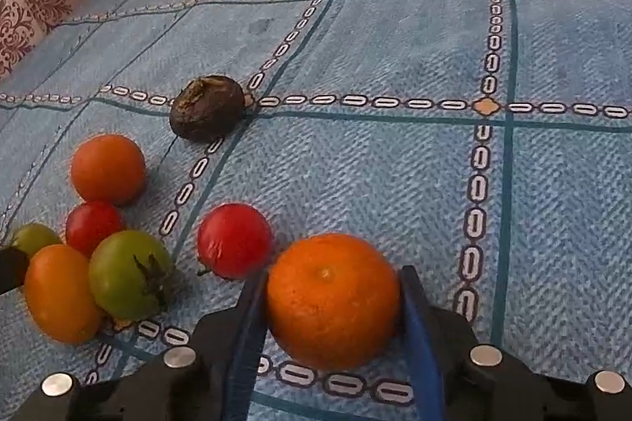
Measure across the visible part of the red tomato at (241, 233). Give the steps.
Real size ≈ 2.8 cm
Endpoints: (207, 268), (261, 214)
Size in the image = √((261 - 207)² + (268 - 214)²) = 76 px
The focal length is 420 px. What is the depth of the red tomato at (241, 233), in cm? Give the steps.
Depth = focal length × real size / size in the image = 420 × 2.8 / 76 = 15.5 cm
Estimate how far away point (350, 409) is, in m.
0.110
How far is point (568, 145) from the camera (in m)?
0.154
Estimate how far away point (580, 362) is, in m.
0.100
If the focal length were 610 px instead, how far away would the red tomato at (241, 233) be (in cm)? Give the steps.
Depth = focal length × real size / size in the image = 610 × 2.8 / 76 = 22.5 cm
